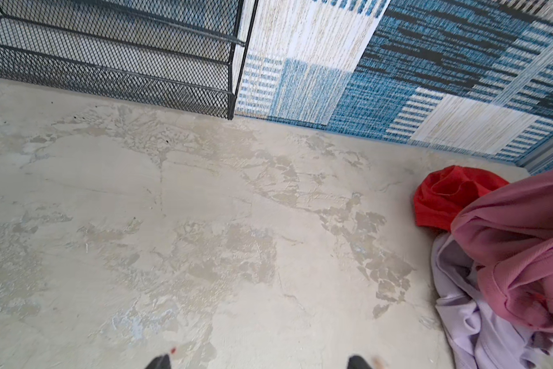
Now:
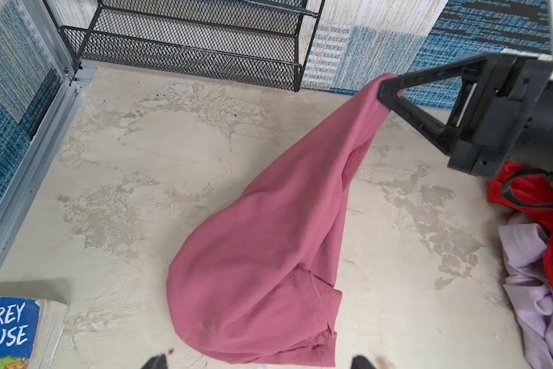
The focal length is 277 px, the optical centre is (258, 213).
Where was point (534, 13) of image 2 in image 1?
[439, 59]
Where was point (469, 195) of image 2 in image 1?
[399, 220]
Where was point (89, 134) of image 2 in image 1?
out of view
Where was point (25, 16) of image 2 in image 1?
out of view
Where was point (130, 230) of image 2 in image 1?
[28, 279]
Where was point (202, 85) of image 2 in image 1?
[130, 108]
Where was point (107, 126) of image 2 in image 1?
[6, 152]
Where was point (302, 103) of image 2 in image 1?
[239, 130]
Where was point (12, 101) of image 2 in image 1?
out of view
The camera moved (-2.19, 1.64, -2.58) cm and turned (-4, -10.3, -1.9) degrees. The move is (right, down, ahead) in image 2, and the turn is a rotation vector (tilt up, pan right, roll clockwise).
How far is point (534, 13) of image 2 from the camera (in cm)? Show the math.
Same point in image 1: (439, 59)
Lens distortion: small, but non-square pixels can throw off triangulation
Depth ≈ 43.7 cm
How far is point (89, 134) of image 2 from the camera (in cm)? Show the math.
Same point in image 1: out of view, so can't triangulate
Depth ≈ 43.6 cm
